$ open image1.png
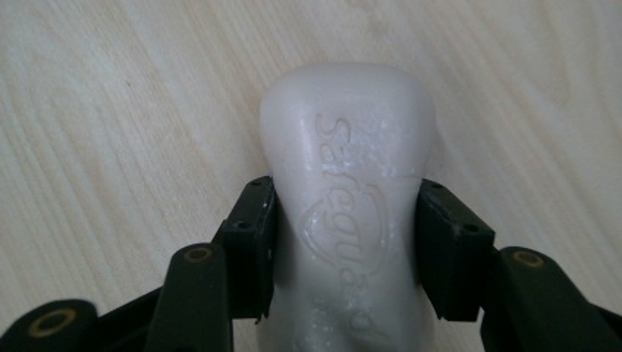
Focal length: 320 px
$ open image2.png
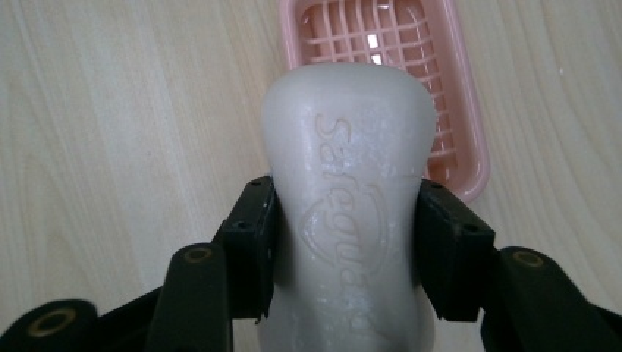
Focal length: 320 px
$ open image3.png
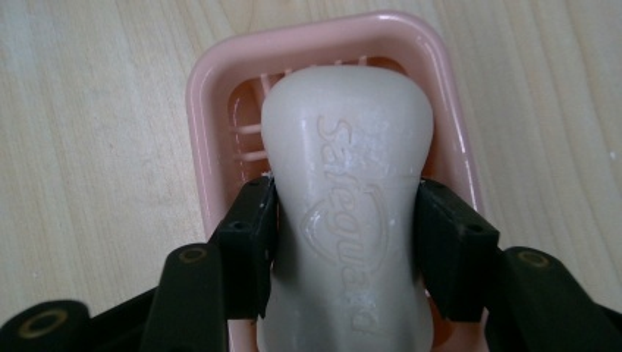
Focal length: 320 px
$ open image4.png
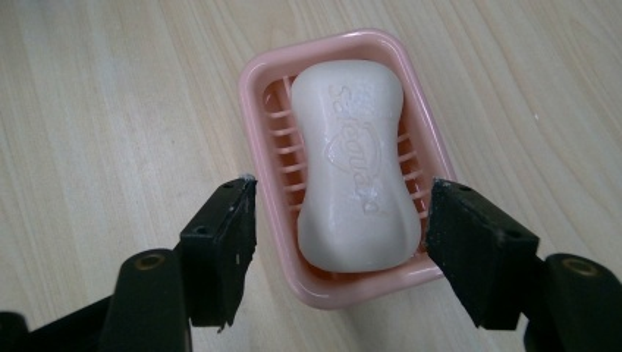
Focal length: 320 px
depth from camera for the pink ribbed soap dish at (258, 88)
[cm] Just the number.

15.2

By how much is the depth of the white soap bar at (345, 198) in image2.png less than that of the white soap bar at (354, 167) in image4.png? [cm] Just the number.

5.2

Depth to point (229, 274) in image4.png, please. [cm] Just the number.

7.4

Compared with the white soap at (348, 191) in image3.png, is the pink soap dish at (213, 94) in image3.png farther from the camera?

Yes.

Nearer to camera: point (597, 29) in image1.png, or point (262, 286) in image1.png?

point (262, 286) in image1.png

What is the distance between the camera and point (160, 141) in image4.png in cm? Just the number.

17.9

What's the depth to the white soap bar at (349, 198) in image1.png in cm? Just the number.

7.2

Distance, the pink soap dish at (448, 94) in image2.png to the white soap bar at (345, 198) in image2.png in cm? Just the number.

11.4

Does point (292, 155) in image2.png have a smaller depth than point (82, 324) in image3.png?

No.

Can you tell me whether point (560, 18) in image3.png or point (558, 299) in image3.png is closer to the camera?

point (558, 299) in image3.png

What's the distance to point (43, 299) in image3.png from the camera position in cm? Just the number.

12.8

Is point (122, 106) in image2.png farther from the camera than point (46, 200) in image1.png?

Yes.

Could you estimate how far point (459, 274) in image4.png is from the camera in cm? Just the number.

8.3

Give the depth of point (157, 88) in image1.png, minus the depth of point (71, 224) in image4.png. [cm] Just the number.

-5.3

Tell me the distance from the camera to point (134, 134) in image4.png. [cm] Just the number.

18.0

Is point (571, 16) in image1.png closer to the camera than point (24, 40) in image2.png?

Yes.

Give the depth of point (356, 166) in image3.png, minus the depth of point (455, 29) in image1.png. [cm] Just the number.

-5.0

